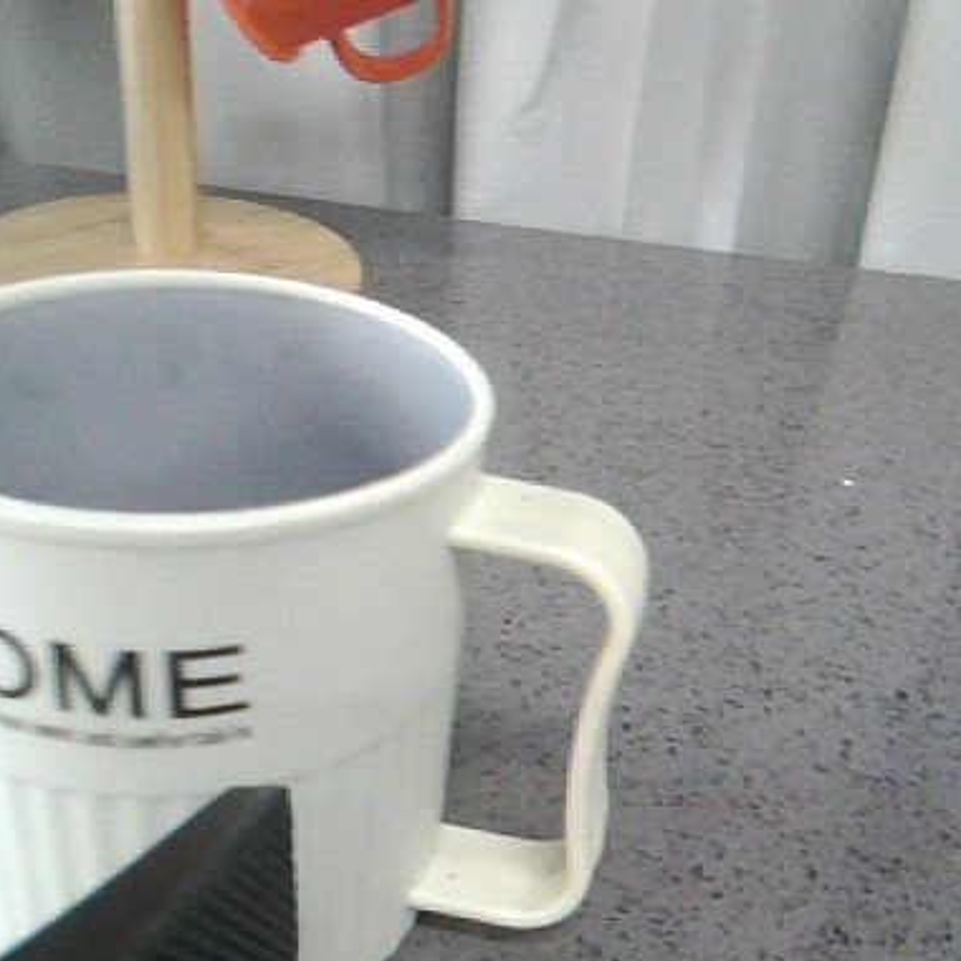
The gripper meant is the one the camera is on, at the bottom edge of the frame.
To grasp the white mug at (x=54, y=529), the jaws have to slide left.
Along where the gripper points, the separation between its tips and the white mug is 33 mm.
